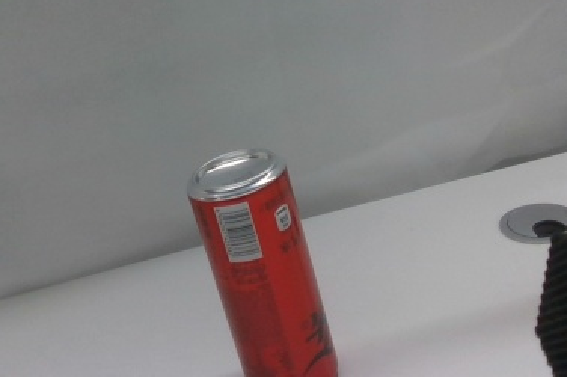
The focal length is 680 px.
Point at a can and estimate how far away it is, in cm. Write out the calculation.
Location: (263, 264)
Edges: (216, 282), (309, 257)
Apparent size = sqrt((309 - 216)^2 + (282 - 257)^2) = 96 px
Actual size ≈ 5.1 cm
Depth = focal length * actual size / apparent size = 680 * 5.1 / 96 = 36.1 cm
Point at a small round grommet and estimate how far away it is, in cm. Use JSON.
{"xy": [539, 222], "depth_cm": 49.6}
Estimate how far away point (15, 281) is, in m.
0.615
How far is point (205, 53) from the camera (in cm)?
57.8
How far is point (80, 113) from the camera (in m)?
0.580
